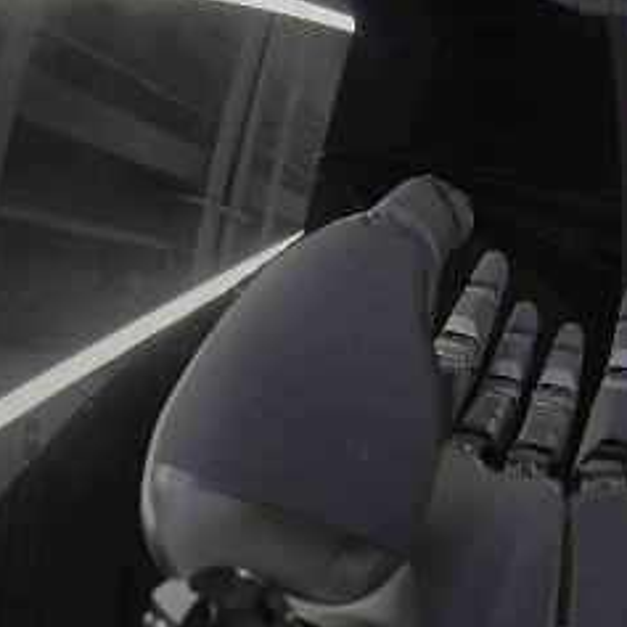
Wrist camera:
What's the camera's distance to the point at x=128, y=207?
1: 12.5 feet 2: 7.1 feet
2
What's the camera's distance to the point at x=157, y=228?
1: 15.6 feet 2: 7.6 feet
2
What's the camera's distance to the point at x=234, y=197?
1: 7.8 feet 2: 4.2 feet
1
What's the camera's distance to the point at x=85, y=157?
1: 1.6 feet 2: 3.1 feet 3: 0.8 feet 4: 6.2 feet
4
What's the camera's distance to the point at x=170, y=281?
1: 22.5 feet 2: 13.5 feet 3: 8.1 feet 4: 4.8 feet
3
